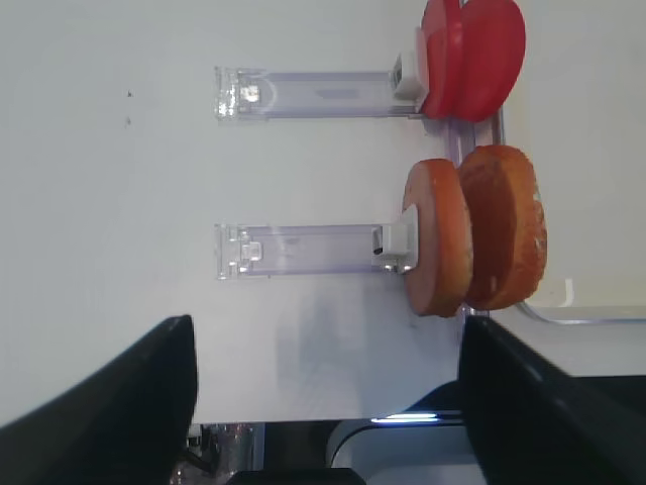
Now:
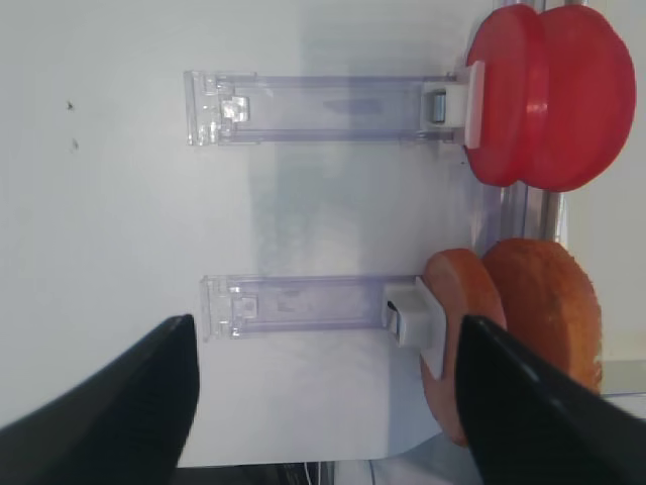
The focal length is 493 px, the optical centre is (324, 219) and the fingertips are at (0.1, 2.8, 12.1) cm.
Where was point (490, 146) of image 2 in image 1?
[435, 89]
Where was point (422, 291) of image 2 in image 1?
[402, 216]
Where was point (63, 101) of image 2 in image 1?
[121, 89]
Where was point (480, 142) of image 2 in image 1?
[429, 89]
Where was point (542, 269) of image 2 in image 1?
[492, 157]
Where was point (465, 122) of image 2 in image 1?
[416, 73]
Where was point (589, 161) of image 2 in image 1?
[503, 78]
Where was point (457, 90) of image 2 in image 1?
[407, 51]
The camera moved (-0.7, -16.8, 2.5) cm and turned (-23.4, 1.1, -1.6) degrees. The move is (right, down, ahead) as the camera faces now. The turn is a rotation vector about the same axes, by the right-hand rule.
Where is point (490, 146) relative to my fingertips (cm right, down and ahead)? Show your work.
Match in image 1: (435, 89)
Lens distortion: small
With the camera's turn undone = (435, 89) rotated by (23.4, -1.1, 1.6) degrees = (457, -163)
Parallax in y = -163 - 146 = -309 px
Pixels from centre = -163 - 219 = -382 px
Depth = (focal length * move down - pixels from centre * move ahead) / parallax = (493 * (-16.8) - (-382) * 2.5) / (-309) = (-8282.4 - (-955)) / (-309) = -7327.4 / (-309) = 23.7 cm
Right of the camera = (x - centre x) * depth / focal length = (490 - 324) * 23.7 / 493 = 8.0 cm
Down from the camera = (y - centre y) * depth / focal length = (146 - 219) * 23.7 / 493 = -3.5 cm
From the fingertips = (right, down, depth) - fingertips = (8.0, -3.5, 23.7) - (0.1, 2.8, 12.1) = (7.9, -6.3, 11.6) cm
Is that point where the fingertips would close? no
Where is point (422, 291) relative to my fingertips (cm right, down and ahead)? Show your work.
Match in image 1: (402, 216)
Lens distortion: small
With the camera's turn undone = (402, 216) rotated by (23.4, -1.1, 1.6) degrees = (402, 5)
Parallax in y = 5 - 291 = -286 px
Pixels from centre = 5 - 219 = -214 px
Depth = (focal length * move down - pixels from centre * move ahead) / parallax = (493 * (-16.8) - (-214) * 2.5) / (-286) = (-8282.4 - (-535)) / (-286) = -7747.4 / (-286) = 27.1 cm
Right of the camera = (x - centre x) * depth / focal length = (422 - 324) * 27.1 / 493 = 5.4 cm
Down from the camera = (y - centre y) * depth / focal length = (291 - 219) * 27.1 / 493 = 4.0 cm
From the fingertips = (right, down, depth) - fingertips = (5.4, 4.0, 27.1) - (0.1, 2.8, 12.1) = (5.3, 1.2, 15.0) cm
Is that point where the fingertips would close? no
